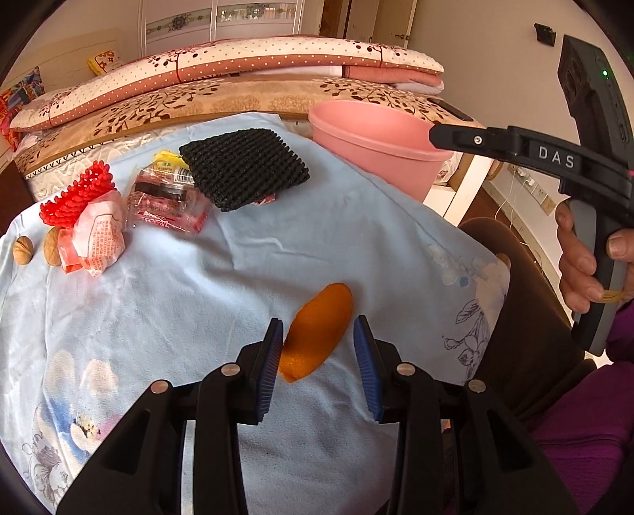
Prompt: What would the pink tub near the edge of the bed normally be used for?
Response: It is normally used for holding or carrying things, such as water or laundry.

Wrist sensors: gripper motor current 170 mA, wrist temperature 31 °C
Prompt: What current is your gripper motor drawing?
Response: My gripper motor is drawing 170 mA.

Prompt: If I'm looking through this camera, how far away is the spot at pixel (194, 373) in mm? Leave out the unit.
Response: 113

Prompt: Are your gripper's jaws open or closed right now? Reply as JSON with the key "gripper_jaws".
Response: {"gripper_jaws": "open"}

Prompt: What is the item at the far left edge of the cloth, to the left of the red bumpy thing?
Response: A walnut

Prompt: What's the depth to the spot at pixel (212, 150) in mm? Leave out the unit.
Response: 175

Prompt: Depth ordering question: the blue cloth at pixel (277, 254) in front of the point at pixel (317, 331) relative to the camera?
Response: nope

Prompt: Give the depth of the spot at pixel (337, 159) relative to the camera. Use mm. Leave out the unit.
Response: 251

